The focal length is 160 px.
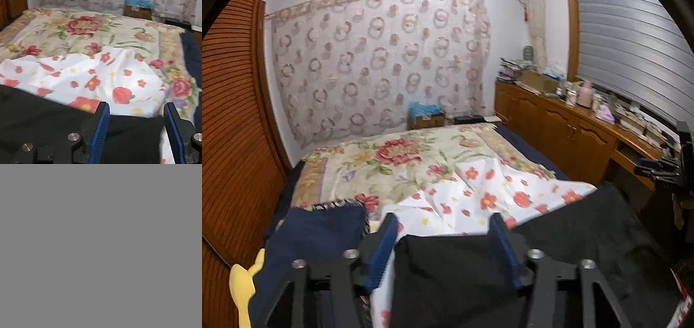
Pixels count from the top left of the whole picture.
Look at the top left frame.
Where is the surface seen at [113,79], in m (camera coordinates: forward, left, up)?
(0.663, -0.048, 0.012)

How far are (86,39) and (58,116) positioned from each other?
0.77m

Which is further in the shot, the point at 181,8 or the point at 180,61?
the point at 181,8

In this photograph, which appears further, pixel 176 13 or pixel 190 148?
pixel 176 13

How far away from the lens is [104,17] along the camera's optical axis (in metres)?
1.30

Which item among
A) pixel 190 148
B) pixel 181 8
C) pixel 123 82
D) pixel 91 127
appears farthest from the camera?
pixel 181 8

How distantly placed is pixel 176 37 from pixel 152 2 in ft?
2.74

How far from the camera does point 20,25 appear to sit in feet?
3.89

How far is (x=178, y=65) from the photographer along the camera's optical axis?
2.926ft

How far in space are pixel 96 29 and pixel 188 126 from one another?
45.46 inches

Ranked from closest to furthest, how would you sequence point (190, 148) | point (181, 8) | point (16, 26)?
point (190, 148) → point (16, 26) → point (181, 8)

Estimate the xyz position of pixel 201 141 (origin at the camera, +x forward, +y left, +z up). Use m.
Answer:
(0.066, -0.047, -0.031)

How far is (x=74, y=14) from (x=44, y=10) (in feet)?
1.05

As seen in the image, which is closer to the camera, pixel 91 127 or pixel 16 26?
pixel 91 127

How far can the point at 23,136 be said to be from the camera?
33.5 centimetres

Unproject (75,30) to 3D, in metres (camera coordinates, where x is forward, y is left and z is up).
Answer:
(1.143, 0.197, 0.361)

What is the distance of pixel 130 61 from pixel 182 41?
0.62m

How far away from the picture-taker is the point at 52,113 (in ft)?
1.26

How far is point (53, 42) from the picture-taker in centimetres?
103.4

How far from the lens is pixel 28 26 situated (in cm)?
117.6

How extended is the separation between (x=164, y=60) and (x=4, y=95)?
0.85 m

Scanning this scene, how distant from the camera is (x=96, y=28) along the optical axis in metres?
1.17

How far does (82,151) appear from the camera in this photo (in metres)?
0.08
